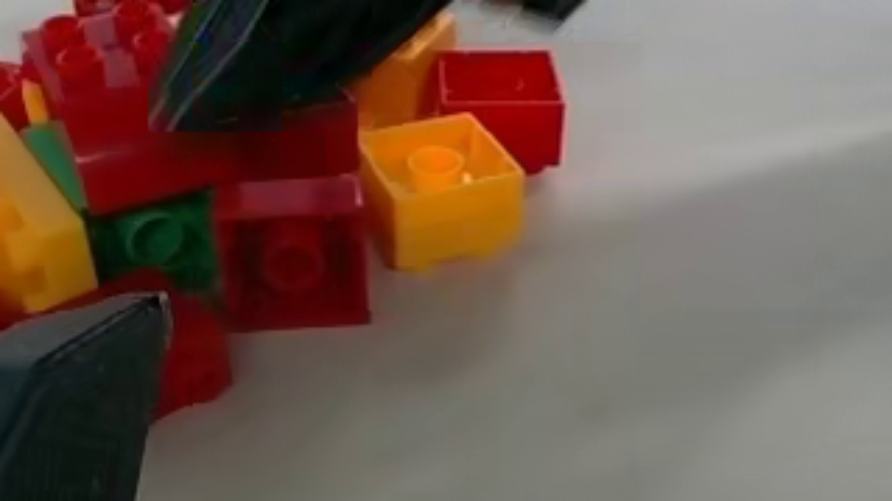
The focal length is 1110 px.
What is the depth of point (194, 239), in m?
0.225
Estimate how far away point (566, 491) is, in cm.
20.1
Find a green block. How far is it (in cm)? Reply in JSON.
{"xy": [166, 236], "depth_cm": 22.3}
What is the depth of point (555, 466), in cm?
20.5
